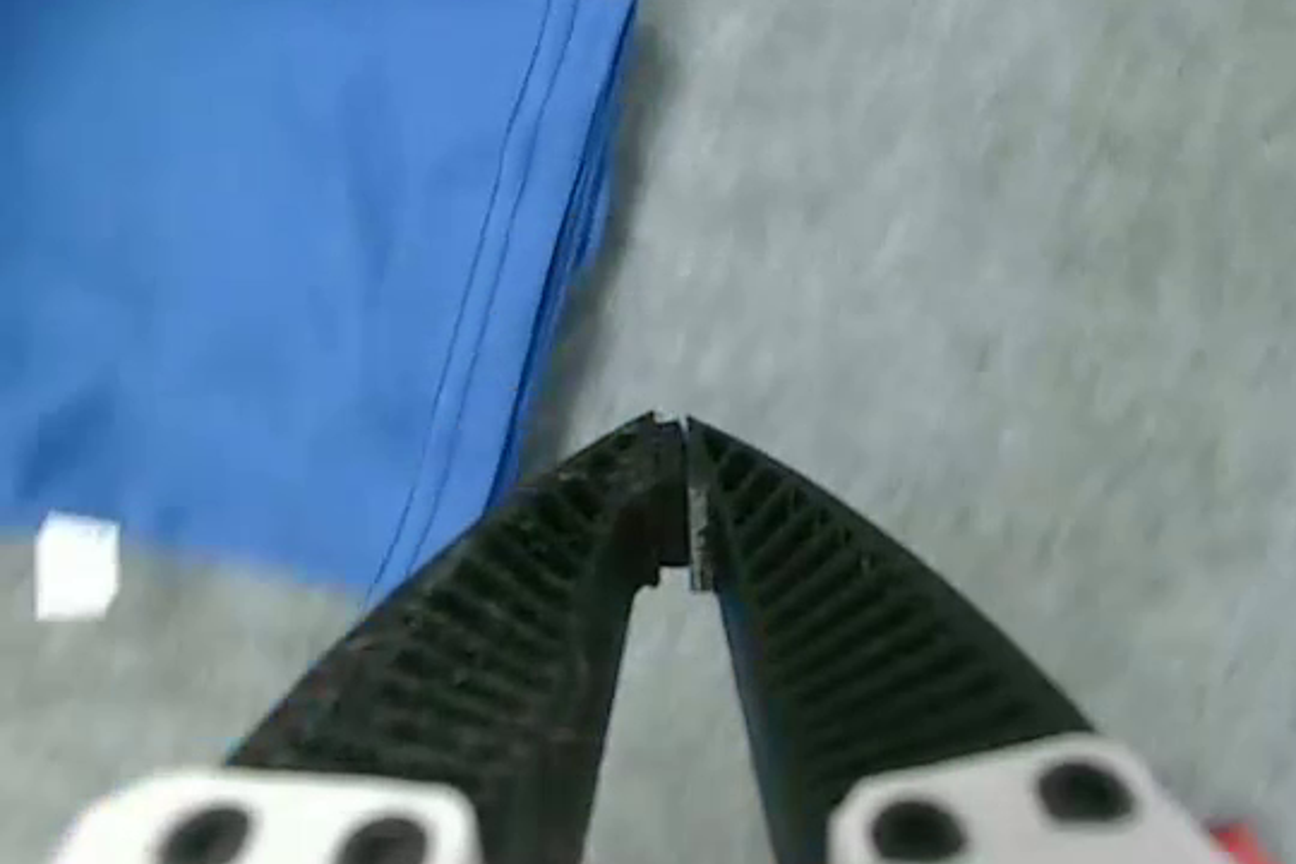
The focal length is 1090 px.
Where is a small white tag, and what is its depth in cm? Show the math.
Position in the image: (78, 548)
Edges: (76, 517), (76, 618)
Size in the image = 618 − 517 = 101 px
True size ≈ 2.4 cm
Distance = focal length × true size / size in the image = 1090 × 2.4 / 101 = 25.9 cm
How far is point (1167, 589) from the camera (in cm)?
30.0
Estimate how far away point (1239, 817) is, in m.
0.311
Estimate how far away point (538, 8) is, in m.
0.247
